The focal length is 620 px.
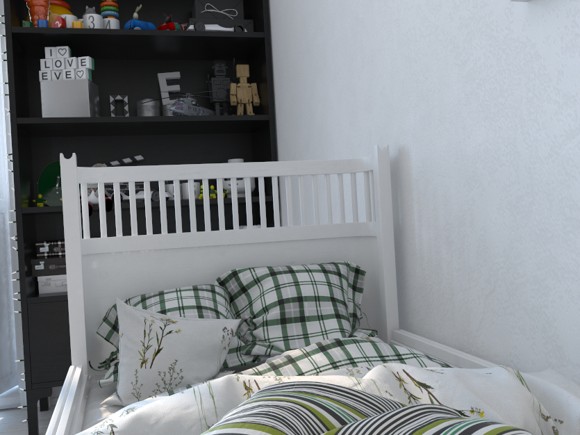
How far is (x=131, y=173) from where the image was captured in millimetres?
1278

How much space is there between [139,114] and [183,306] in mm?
1424

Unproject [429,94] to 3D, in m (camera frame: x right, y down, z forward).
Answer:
(0.27, -0.23, 1.18)

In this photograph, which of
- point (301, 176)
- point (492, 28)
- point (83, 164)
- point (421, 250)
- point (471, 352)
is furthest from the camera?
point (83, 164)

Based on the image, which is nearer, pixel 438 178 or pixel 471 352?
pixel 471 352

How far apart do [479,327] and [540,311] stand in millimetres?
168

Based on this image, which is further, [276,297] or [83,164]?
[83,164]

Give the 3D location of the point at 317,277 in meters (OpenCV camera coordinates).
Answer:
(0.06, 0.12, 1.24)

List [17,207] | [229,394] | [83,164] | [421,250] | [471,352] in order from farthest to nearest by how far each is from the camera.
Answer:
1. [83,164]
2. [17,207]
3. [421,250]
4. [471,352]
5. [229,394]

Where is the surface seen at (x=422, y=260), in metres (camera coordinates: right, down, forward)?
(0.27, 0.09, 1.24)

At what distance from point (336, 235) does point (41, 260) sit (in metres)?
1.25

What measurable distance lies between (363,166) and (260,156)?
1.12 meters

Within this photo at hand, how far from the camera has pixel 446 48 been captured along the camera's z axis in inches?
43.5

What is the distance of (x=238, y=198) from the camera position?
2249mm

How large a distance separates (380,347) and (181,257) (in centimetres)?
55

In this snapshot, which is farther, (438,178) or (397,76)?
(397,76)

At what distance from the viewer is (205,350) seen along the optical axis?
105cm

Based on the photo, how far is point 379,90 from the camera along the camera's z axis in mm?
1394

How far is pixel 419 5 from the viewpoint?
1.19m

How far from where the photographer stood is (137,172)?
1.28 metres

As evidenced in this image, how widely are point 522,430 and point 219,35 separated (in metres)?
2.02

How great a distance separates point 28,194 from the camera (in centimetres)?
222

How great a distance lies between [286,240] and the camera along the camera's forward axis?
1.37 metres
